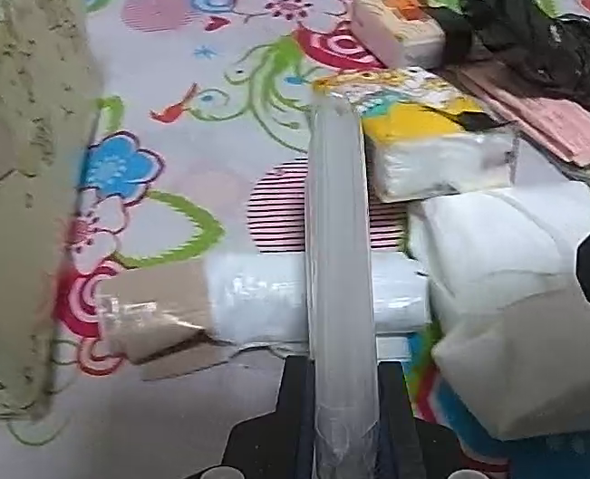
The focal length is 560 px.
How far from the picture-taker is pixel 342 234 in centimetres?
12.2

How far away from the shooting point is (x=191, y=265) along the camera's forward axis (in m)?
0.15

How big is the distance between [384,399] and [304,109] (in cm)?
16.3

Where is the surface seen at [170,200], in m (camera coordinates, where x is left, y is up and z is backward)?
(0.045, 0.014, -0.200)

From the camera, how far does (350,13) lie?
1.002 feet

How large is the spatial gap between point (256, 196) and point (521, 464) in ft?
0.42

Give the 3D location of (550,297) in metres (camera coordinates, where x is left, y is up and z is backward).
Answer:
(-0.072, -0.017, -0.145)

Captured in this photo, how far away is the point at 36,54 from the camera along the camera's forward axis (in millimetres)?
146

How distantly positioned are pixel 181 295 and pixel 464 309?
0.08 meters

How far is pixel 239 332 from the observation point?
0.15m

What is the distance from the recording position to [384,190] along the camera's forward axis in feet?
0.56

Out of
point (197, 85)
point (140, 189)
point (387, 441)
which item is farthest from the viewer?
point (197, 85)

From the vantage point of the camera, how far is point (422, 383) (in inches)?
6.01

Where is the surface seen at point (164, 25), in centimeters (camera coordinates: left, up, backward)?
(7.5, 12.0, -29.3)

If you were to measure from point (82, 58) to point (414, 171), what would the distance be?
0.443 ft

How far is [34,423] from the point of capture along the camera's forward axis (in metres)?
0.14

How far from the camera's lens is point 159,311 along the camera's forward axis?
5.77 inches

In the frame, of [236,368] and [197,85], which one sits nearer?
[236,368]

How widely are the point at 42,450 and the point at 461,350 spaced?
117 millimetres

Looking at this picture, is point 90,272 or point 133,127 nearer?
point 90,272

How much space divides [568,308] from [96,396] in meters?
0.14

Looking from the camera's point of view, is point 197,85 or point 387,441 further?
point 197,85

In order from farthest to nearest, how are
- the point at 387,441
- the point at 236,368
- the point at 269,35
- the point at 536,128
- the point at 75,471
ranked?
the point at 269,35
the point at 536,128
the point at 236,368
the point at 75,471
the point at 387,441
